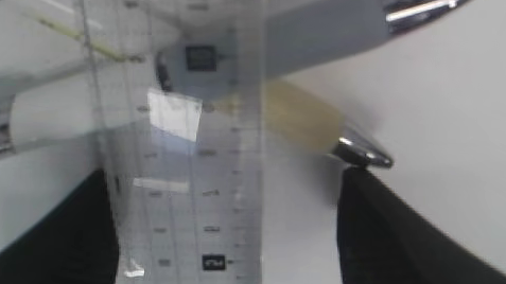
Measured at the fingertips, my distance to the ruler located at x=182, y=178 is 24 mm.
